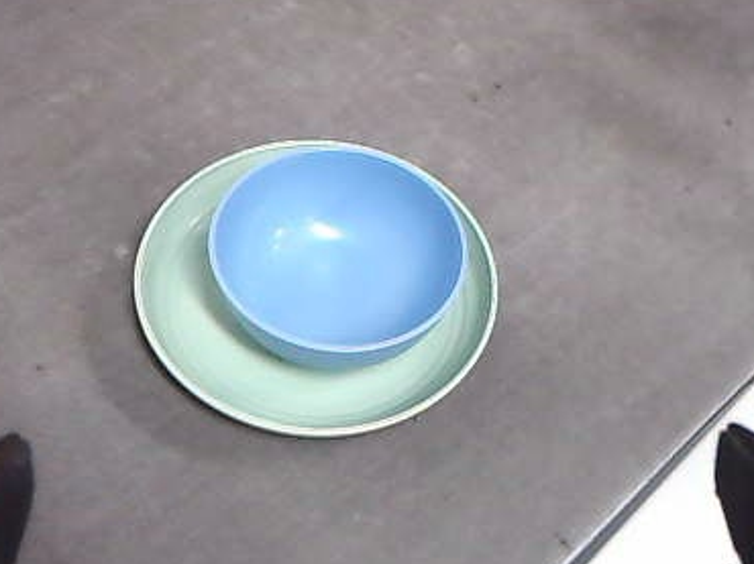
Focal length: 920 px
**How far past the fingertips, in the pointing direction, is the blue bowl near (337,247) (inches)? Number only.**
15.9

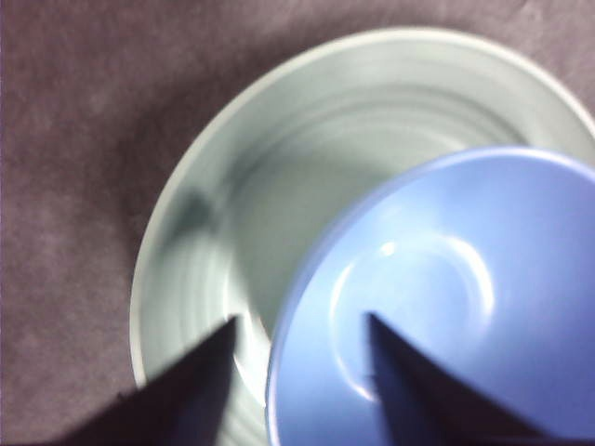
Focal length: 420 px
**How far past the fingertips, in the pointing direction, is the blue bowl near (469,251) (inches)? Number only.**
2.0

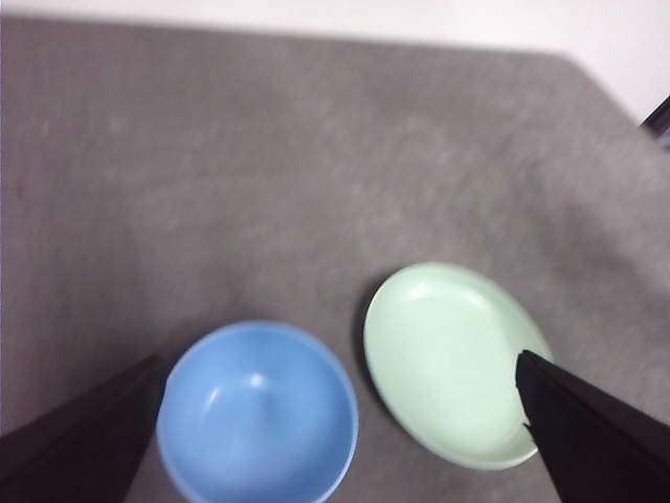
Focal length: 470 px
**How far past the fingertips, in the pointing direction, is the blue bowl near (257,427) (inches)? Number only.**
7.8

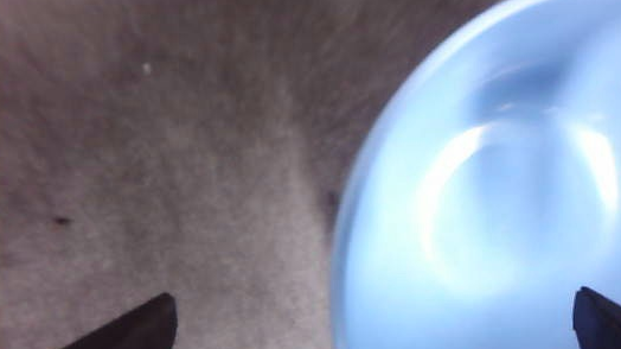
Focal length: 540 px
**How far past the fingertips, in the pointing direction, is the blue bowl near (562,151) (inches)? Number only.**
2.5

